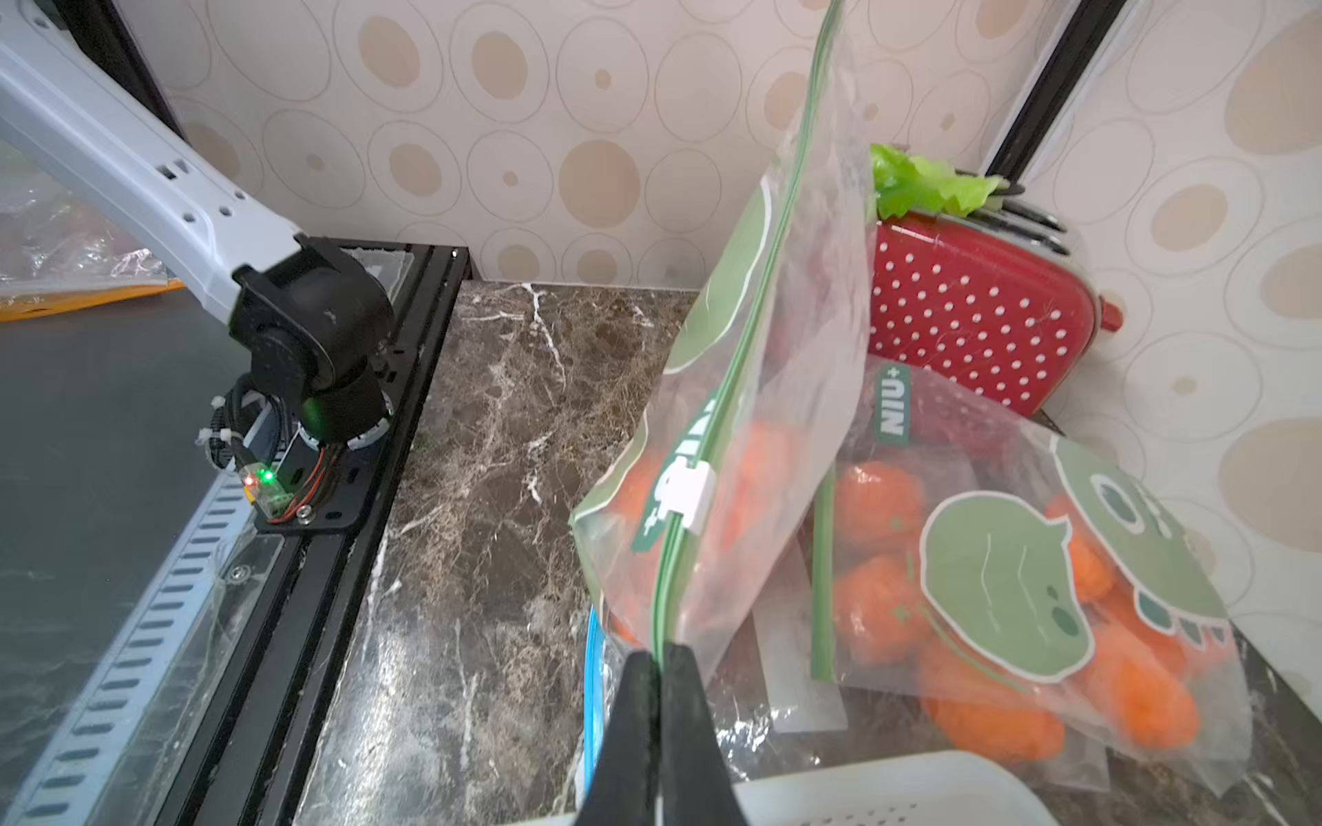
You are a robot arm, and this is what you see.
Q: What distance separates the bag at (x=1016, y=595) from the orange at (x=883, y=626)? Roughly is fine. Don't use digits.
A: Nine centimetres.
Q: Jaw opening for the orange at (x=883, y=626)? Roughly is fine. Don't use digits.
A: Six centimetres.
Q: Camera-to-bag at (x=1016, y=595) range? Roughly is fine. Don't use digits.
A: Twenty-nine centimetres.
